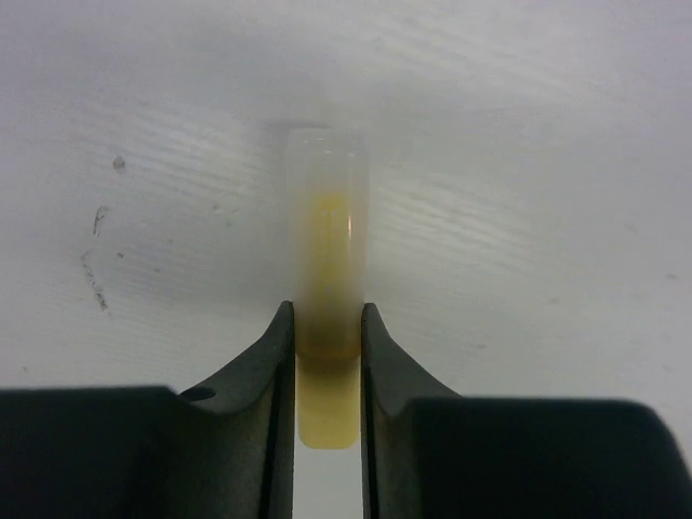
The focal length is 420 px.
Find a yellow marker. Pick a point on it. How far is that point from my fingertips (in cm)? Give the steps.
Where the fingertips would meet: pixel (329, 332), depth ≈ 14.8 cm
Yellow marker: pixel (325, 159), depth ≈ 14.0 cm
Ahead = object depth - fingertip depth = 14.0 - 14.8 = -0.8 cm
Right of the fingertips ≈ -0.1 cm
Down from the fingertips ≈ -5.9 cm
Straight-line distance = √(ahead² + right² + down²) = √((-0.8)² + (-0.1)² + (-5.9)²) = 6.0 cm
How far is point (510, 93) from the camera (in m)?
0.140
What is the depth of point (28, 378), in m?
0.174
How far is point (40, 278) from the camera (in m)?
0.155
